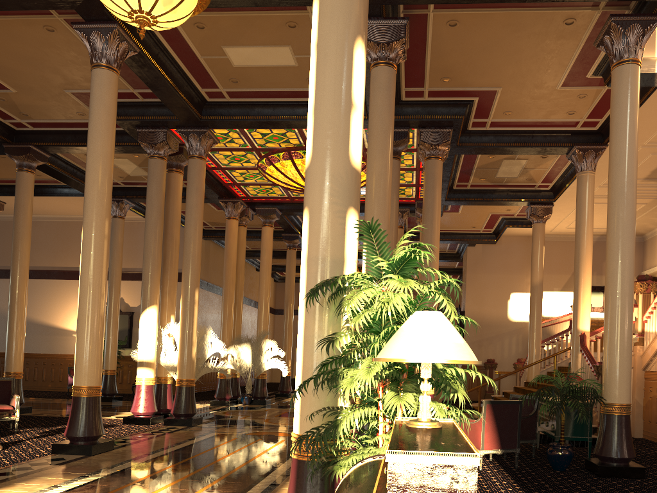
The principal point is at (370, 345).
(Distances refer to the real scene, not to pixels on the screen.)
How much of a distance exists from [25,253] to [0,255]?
9.94m

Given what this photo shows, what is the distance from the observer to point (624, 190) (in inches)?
284

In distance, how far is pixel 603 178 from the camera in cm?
1454

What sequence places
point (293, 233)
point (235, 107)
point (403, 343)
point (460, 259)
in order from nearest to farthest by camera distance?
point (403, 343) → point (235, 107) → point (293, 233) → point (460, 259)

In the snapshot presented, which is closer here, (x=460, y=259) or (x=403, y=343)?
(x=403, y=343)

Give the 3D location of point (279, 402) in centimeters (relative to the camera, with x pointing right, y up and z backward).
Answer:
(-294, -179, -1778)

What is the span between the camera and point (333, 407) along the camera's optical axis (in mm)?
3109

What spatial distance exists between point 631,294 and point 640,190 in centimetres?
985

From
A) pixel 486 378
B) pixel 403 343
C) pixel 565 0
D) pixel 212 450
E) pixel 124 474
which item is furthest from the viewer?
pixel 212 450

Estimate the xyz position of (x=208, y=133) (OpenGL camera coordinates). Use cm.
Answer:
(-332, 421, -1107)

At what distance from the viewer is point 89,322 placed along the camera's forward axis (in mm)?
7657

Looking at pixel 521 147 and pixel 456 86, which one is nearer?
pixel 456 86

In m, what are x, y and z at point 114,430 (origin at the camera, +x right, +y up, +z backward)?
(-4.64, -1.52, -10.07)

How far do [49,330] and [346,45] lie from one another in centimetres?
2026

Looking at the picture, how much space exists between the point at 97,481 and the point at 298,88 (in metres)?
7.40

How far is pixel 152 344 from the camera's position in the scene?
11170 mm

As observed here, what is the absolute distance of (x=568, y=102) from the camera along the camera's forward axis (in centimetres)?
1019

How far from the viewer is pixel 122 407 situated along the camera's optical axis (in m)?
14.5

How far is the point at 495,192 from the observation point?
1538 cm

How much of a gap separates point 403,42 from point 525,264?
14.9m

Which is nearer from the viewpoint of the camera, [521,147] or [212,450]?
[212,450]

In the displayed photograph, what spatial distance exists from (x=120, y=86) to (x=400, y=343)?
10412 mm

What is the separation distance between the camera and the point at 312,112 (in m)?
3.39
